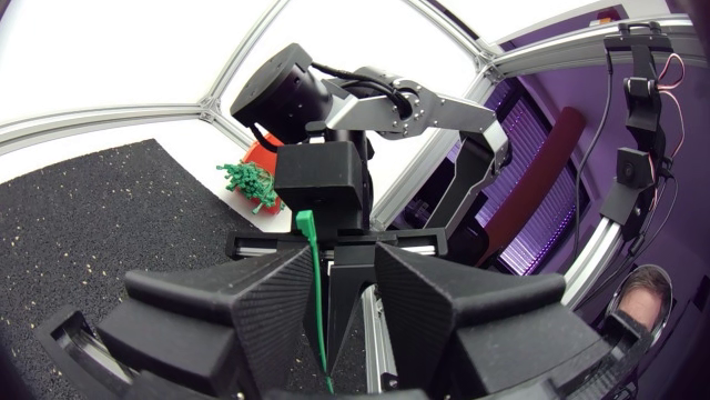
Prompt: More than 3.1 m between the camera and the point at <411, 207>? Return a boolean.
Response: False

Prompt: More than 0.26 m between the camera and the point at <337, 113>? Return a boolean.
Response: False

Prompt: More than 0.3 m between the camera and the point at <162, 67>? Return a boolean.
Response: True

